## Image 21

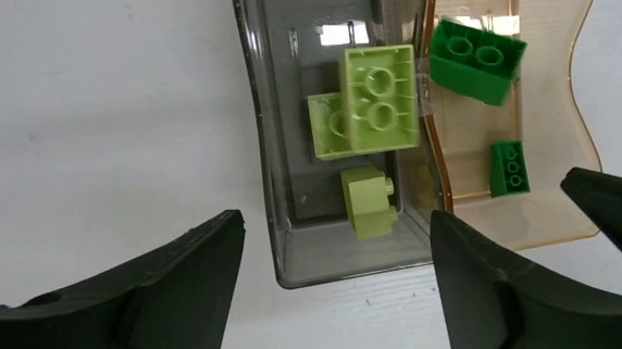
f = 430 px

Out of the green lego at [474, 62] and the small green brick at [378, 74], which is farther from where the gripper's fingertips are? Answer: the green lego
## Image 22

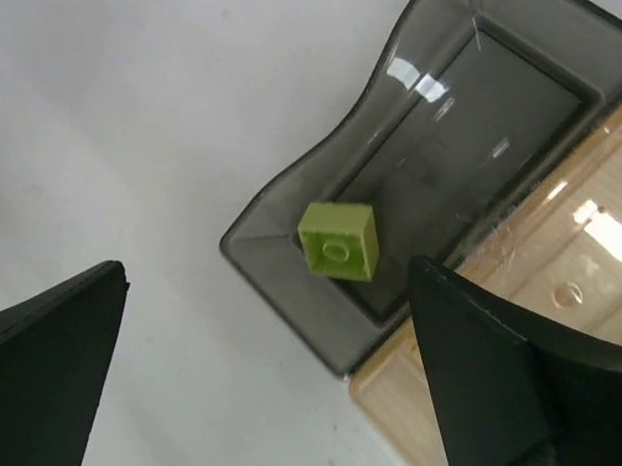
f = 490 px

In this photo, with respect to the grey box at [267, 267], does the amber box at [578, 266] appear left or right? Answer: right
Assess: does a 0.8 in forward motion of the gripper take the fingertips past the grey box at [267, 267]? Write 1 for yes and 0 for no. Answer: 0
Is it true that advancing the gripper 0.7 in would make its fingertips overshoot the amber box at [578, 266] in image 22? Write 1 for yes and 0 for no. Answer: 0
